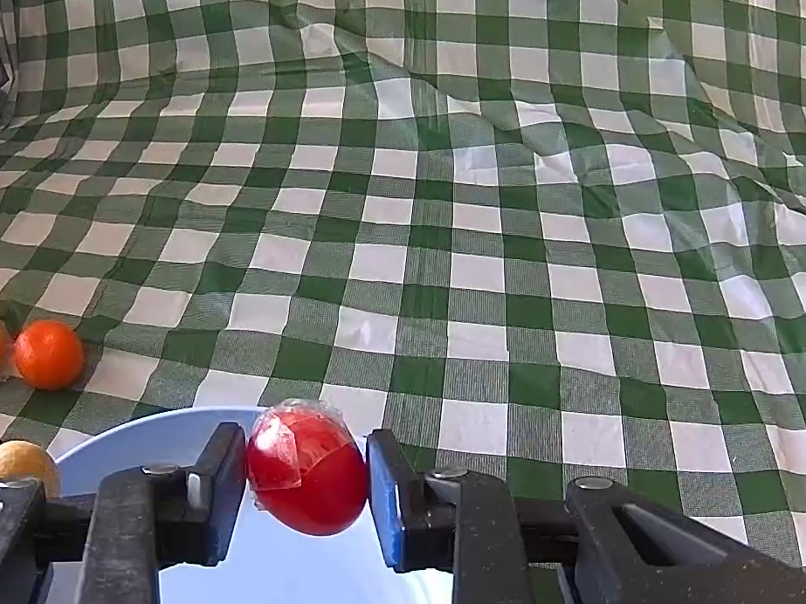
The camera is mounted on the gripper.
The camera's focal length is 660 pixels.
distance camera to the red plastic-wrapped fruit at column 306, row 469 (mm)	126
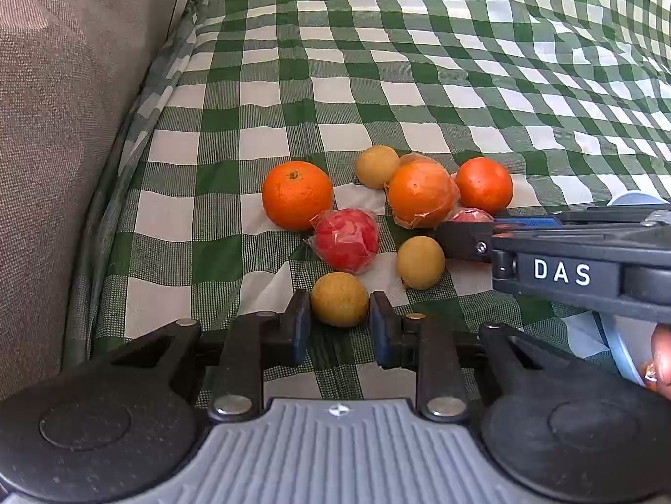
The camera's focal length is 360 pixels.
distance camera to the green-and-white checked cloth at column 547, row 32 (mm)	387
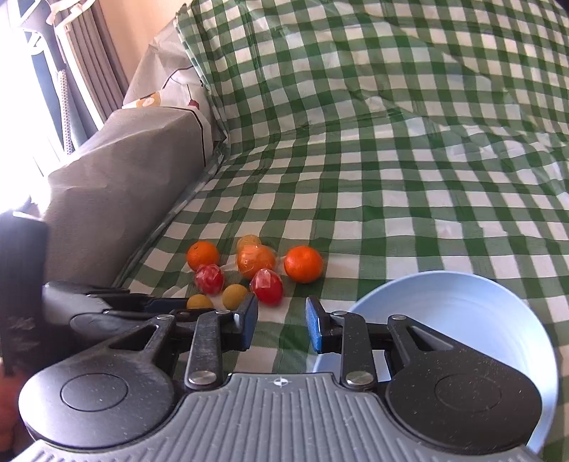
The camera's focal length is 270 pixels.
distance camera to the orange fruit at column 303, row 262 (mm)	253
